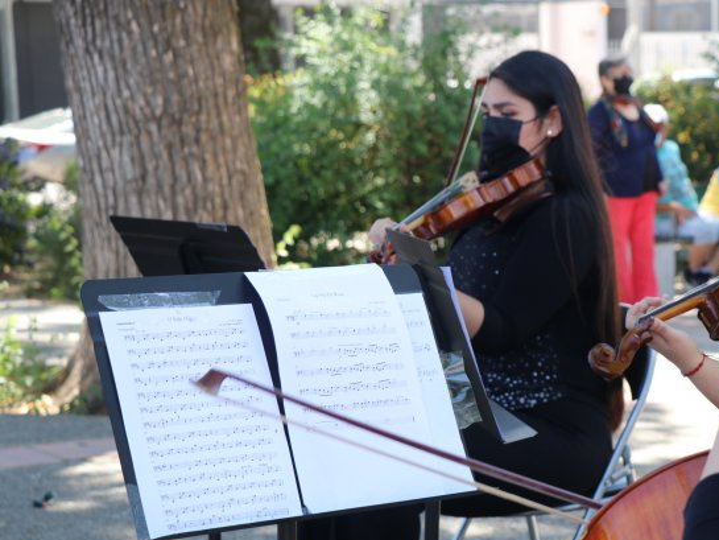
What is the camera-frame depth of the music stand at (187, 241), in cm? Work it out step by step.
Opposite edges: (123, 243), (260, 255)
True size across the line of sight ≈ 27.6 cm
Size in pixels = √((260 − 123)² + (255 − 243)²) = 138 px
Focal length ≈ 1340 px
Depth = focal length × true size / size in pixels = 1340 × 27.6 / 138 = 268.0 cm
